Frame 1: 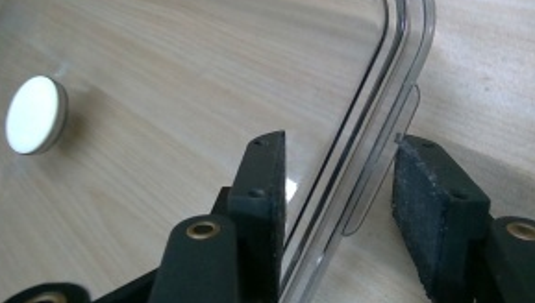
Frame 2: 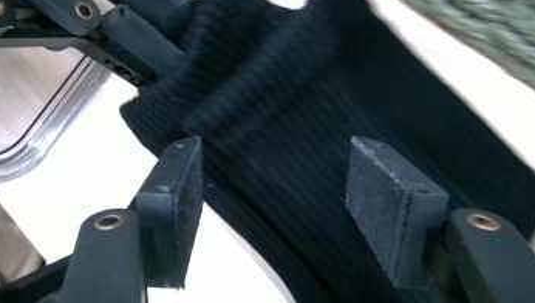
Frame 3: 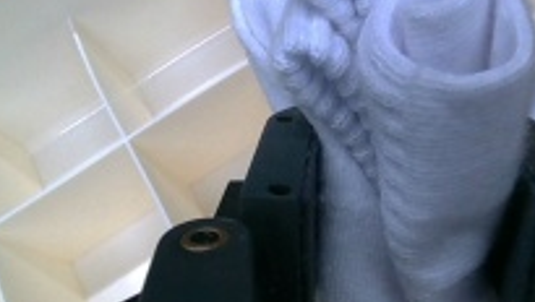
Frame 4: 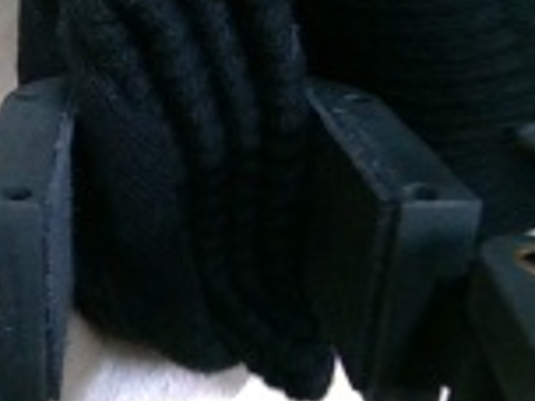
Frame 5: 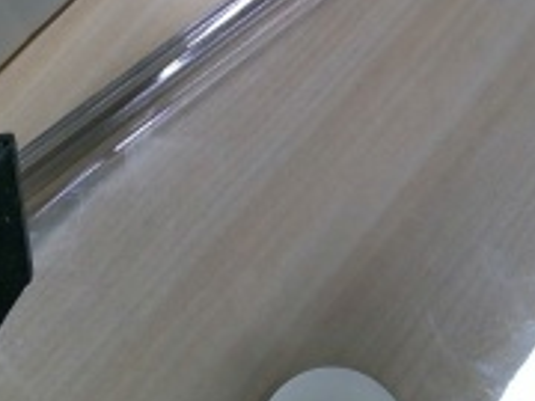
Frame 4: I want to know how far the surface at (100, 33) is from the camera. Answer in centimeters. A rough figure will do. around 8 centimeters
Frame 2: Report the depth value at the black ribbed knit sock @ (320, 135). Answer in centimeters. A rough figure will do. around 12 centimeters
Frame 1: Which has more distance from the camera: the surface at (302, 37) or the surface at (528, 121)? the surface at (302, 37)
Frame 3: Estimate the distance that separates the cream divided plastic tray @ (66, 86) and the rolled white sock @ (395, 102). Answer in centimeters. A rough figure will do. around 21 centimeters
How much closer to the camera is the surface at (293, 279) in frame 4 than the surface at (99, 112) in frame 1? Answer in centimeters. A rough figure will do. 10 centimeters
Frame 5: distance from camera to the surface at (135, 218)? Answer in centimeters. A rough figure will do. around 16 centimeters
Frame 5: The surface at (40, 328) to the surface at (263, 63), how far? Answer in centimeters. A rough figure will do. around 9 centimeters
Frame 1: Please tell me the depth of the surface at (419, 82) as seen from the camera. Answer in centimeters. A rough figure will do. around 11 centimeters
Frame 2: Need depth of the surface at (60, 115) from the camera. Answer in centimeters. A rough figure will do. around 14 centimeters
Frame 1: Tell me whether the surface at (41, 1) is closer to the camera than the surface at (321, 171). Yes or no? no
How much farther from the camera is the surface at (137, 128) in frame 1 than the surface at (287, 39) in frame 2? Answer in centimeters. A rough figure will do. 6 centimeters
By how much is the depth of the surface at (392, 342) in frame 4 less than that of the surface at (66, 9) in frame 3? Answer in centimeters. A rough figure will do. 15 centimeters
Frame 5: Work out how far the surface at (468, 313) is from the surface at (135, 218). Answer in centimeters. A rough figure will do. around 8 centimeters
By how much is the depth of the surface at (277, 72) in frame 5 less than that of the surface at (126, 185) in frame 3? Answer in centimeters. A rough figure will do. 5 centimeters
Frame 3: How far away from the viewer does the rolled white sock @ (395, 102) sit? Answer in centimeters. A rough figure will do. around 7 centimeters
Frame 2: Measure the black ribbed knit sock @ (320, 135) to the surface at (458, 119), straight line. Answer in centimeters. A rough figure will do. around 5 centimeters
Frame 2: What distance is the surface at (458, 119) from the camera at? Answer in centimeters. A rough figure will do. around 13 centimeters
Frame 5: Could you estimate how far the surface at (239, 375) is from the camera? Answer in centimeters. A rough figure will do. around 15 centimeters
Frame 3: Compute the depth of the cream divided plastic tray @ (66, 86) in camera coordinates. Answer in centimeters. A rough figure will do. around 26 centimeters
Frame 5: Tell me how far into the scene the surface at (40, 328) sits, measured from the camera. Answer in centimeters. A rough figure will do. around 16 centimeters
